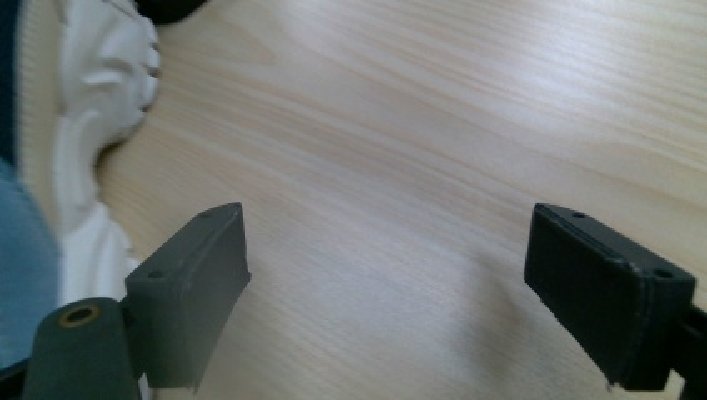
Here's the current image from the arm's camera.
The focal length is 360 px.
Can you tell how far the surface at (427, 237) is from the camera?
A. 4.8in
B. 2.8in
A
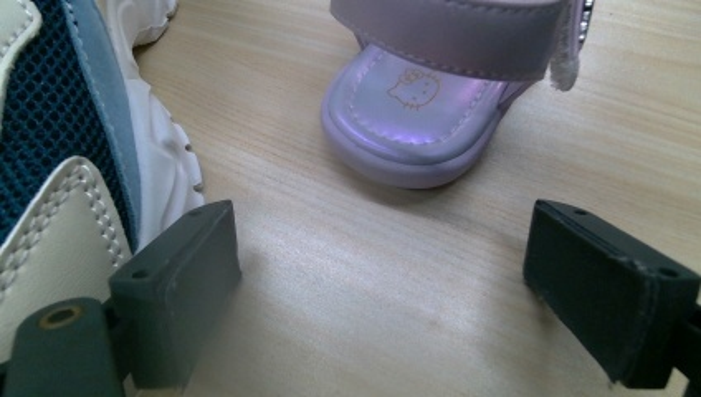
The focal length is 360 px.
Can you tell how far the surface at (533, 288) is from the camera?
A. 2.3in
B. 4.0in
B
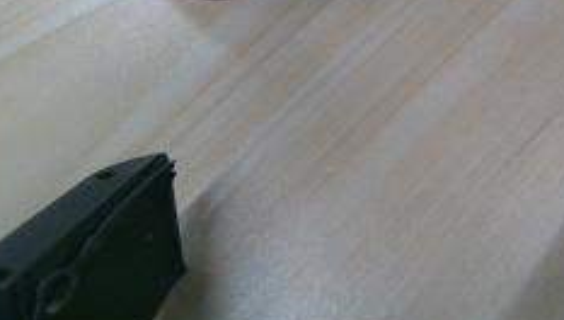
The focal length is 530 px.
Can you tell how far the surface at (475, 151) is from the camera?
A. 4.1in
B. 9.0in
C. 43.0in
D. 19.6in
A
